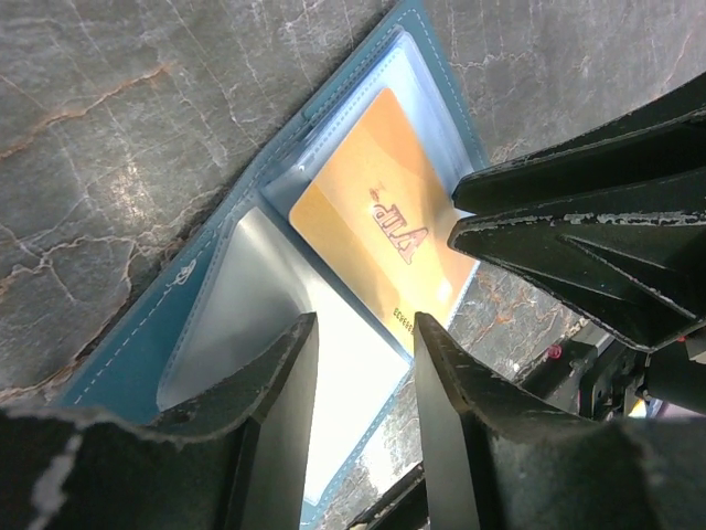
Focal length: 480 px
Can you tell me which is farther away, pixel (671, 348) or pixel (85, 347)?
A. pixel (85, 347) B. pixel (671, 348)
B

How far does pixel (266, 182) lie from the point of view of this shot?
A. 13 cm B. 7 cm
A

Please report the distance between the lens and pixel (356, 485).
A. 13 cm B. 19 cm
B

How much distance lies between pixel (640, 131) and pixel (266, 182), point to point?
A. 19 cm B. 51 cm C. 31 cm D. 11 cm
D

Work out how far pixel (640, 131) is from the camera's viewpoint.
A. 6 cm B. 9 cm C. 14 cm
C

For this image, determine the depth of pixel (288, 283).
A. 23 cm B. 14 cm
B

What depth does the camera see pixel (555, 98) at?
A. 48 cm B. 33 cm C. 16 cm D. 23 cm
D

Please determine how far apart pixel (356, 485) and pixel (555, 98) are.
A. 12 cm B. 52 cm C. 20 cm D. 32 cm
C

